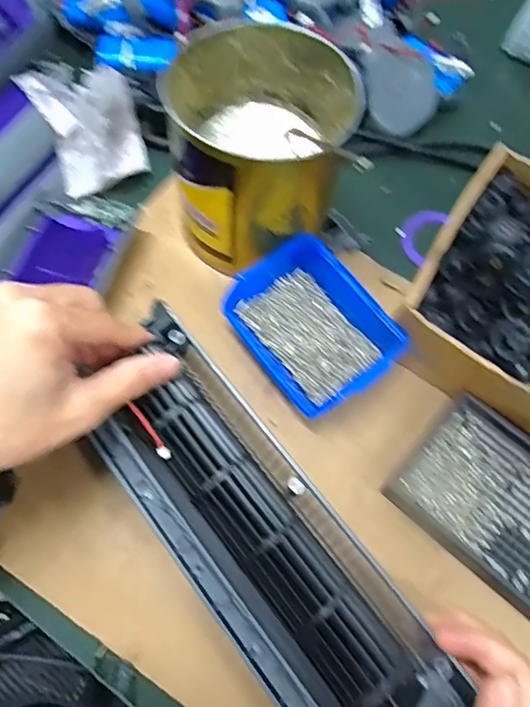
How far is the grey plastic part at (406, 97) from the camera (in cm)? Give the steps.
Opposite edges: (402, 46), (402, 138)
True size ≈ 8.1 cm
Apparent size = 138 − 46 = 92 px
Focal length ≈ 500 px
Distance from the camera = focal length × true size ÷ apparent size = 500 × 8.1 ÷ 92 = 44.0 cm
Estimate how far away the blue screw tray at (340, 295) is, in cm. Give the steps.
Opposite edges: (255, 262), (367, 388)
True size ≈ 11.9 cm
Apparent size = √((367 − 255)² + (388 − 262)²) = 169 px
Distance from the camera = focal length × true size ÷ apparent size = 500 × 11.9 ÷ 169 = 35.2 cm
